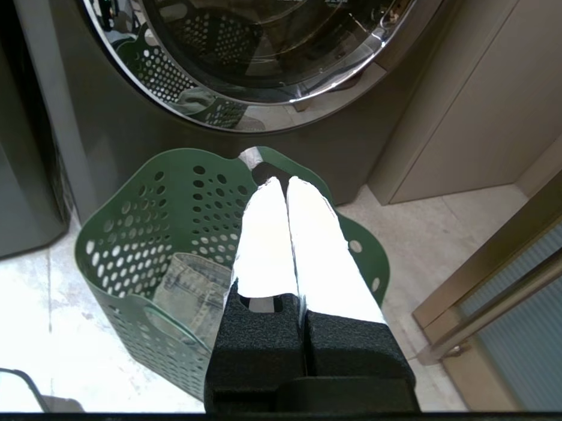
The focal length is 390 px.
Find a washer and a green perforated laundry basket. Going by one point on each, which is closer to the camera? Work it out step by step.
Washer: pixel (220, 71), depth ≈ 58.6 cm
Green perforated laundry basket: pixel (172, 213), depth ≈ 69.5 cm
Comparison: 58.6 < 69.5
Closer: washer
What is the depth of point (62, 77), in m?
0.53
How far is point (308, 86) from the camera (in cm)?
65.0
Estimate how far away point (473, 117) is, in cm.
86.1
